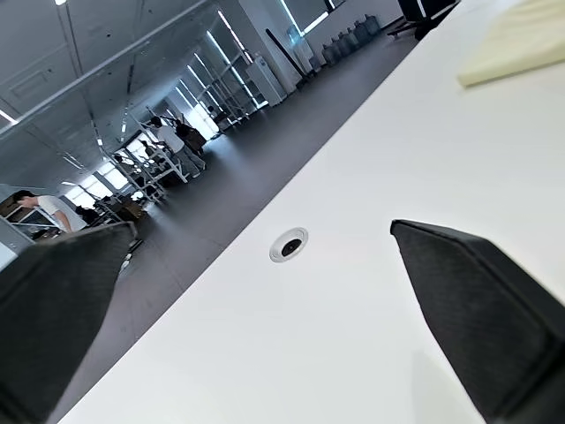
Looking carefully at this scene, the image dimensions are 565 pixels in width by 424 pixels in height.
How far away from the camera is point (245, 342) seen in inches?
11.28

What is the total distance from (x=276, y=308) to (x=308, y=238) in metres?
0.119

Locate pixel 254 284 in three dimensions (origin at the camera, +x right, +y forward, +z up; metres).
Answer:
(-0.037, 0.368, -0.084)

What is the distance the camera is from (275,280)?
344mm

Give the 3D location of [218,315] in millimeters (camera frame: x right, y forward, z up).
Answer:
(-85, 362, -124)

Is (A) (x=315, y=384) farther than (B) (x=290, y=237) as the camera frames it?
No

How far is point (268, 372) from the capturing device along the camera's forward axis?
23.6 cm

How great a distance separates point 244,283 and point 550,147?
36.7 centimetres

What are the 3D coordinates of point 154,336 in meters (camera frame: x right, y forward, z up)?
(-0.208, 0.439, -0.185)

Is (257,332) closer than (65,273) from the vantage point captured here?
No

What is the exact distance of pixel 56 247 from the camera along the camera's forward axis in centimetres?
6.2

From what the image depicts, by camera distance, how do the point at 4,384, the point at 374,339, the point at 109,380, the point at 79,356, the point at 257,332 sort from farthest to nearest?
the point at 109,380, the point at 257,332, the point at 374,339, the point at 79,356, the point at 4,384

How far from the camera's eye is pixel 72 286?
0.066m

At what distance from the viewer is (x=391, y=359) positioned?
0.181 metres

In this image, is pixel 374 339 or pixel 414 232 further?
pixel 374 339

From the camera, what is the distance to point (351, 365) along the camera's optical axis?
196mm

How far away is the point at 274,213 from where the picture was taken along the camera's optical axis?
0.533 m

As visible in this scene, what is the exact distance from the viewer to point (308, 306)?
0.888 ft

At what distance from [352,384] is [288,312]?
10.8 centimetres

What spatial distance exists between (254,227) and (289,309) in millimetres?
275

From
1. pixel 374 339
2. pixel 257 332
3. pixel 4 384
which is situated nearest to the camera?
pixel 4 384

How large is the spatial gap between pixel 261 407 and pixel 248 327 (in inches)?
3.82

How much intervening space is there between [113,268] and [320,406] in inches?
6.77
